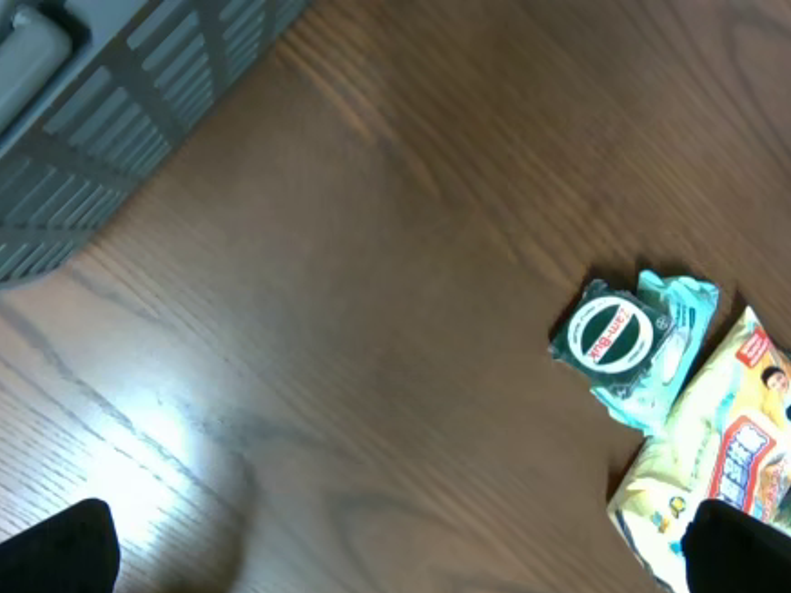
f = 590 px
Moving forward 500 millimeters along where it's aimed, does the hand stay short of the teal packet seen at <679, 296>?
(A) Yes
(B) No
B
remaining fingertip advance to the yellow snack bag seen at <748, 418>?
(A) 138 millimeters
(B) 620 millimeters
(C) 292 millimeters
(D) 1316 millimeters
C
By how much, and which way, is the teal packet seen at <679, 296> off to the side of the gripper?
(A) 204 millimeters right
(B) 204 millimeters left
A
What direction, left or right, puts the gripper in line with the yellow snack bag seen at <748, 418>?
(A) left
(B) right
B
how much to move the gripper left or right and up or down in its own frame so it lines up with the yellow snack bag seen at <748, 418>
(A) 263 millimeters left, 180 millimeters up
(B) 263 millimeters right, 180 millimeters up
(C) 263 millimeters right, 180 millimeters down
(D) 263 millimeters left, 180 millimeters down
C
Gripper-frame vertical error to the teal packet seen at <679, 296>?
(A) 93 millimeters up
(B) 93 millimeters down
B
